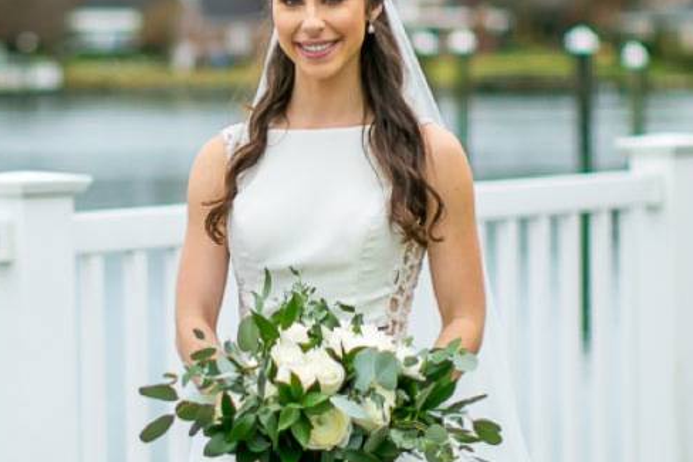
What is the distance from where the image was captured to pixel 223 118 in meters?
60.6

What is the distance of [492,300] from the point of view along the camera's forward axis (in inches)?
140

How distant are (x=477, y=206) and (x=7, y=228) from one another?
1253mm

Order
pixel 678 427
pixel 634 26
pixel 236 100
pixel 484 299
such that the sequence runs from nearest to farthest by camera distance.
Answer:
pixel 484 299 < pixel 236 100 < pixel 678 427 < pixel 634 26

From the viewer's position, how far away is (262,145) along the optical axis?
2.79m

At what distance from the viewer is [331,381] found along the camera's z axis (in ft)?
7.72

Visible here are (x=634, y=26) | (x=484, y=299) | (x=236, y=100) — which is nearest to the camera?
(x=484, y=299)

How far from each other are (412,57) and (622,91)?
74713 millimetres

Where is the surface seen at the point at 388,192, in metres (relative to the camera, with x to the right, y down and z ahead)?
(0.06, -0.06, 2.72)

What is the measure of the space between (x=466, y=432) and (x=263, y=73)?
0.74 metres

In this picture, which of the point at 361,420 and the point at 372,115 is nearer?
the point at 361,420

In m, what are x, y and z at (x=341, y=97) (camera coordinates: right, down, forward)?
(-0.01, -0.21, 2.80)

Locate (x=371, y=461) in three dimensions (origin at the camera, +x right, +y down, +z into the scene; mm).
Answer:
(33, 307, 2377)

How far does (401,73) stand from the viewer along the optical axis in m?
2.83

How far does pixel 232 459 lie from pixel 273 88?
60 cm

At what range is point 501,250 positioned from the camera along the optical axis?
4.38 m

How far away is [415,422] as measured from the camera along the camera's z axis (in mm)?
2413

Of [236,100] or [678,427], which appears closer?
[236,100]

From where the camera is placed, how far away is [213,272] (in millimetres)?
2820

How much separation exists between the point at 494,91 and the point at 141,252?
67960mm

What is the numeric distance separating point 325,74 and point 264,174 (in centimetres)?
19

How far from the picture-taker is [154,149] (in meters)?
45.2

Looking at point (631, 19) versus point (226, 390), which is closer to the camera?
point (226, 390)
